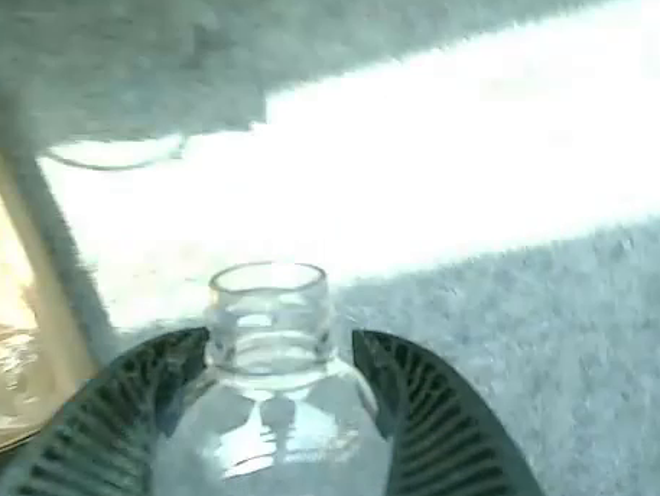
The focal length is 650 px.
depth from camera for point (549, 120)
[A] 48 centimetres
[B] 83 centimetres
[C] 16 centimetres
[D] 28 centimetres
[D]
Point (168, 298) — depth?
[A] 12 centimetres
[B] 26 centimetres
[B]
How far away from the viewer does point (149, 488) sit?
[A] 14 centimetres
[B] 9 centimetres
[B]
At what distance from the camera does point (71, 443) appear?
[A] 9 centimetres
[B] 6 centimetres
[A]
